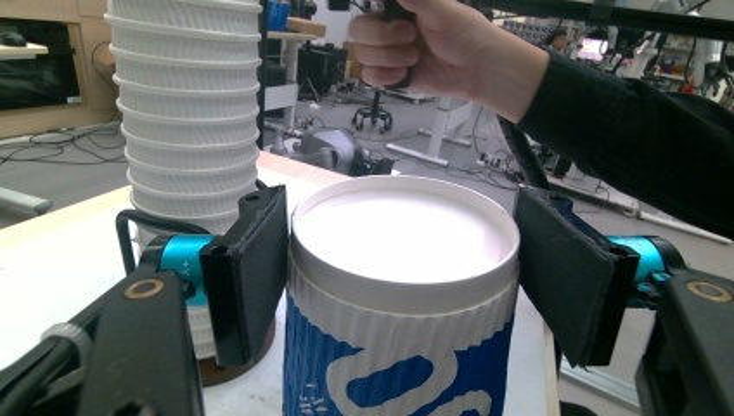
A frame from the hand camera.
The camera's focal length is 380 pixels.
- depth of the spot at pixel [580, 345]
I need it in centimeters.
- Roughly 7.4cm.
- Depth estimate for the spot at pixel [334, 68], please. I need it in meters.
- Roughly 4.447m.
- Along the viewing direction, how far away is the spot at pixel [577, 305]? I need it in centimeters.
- Roughly 7.6cm.
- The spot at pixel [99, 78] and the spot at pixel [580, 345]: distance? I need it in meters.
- Roughly 3.035m.
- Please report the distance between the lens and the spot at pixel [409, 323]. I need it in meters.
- Roughly 0.076m.
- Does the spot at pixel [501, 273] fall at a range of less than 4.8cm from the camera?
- Nope.
